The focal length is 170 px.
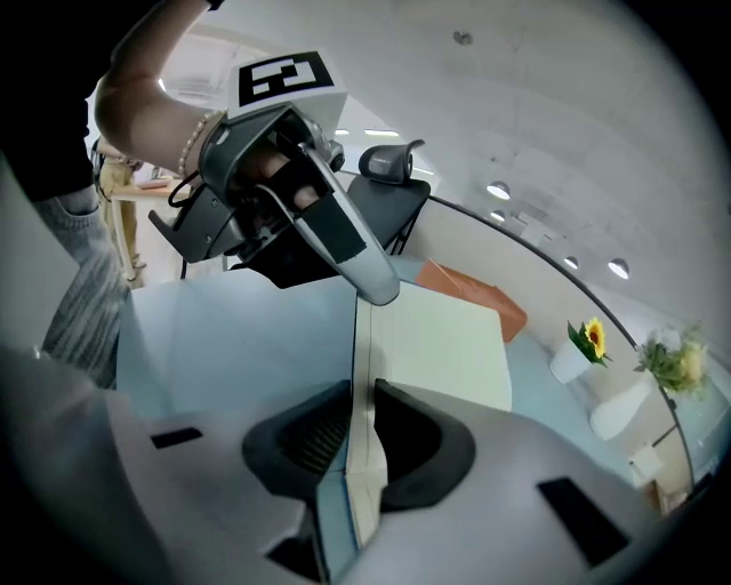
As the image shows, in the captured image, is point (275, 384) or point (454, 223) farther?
point (454, 223)

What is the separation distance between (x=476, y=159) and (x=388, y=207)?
4.431 meters

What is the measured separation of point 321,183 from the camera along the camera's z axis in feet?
0.250

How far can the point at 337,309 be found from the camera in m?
0.238

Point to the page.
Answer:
[439,337]

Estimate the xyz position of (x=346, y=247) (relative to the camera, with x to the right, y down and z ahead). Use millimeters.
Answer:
(-9, -25, 86)

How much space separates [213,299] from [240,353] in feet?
0.294

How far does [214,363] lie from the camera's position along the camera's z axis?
0.115 meters

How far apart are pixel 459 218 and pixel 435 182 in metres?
4.908

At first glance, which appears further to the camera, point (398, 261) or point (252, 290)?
point (398, 261)

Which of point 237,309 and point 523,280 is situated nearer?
point 237,309

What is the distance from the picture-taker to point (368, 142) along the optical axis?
413.4 cm

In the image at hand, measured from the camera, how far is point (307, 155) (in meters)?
0.068

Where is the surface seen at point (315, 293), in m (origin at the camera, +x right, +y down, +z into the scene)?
(-0.073, -0.005, 0.253)

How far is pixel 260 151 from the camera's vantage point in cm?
6.7

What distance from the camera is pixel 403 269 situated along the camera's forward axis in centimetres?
48.3

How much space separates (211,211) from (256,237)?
34mm

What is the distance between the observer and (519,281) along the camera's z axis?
1.553 ft
